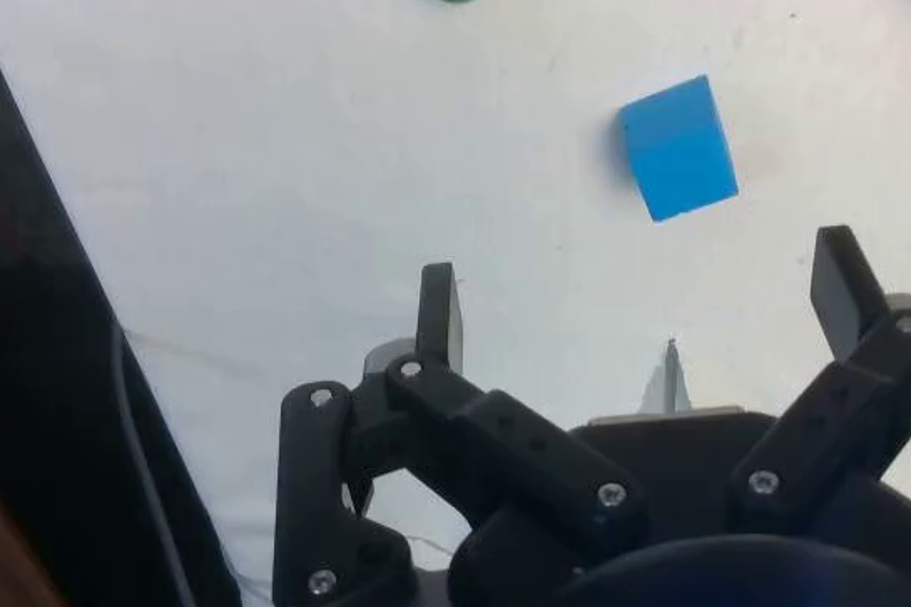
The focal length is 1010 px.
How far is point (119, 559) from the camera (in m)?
1.198
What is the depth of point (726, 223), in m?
0.636
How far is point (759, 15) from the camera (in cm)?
54.1
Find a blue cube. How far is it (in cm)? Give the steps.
Pixel: (679, 149)
Opposite edges: (659, 94), (697, 208)
Size in pixels = sqrt((697 - 659)^2 + (208 - 94)^2) = 120 px
Real size ≈ 6.7 cm
Depth = focal length * real size / size in pixels = 1010 * 6.7 / 120 = 56.4 cm
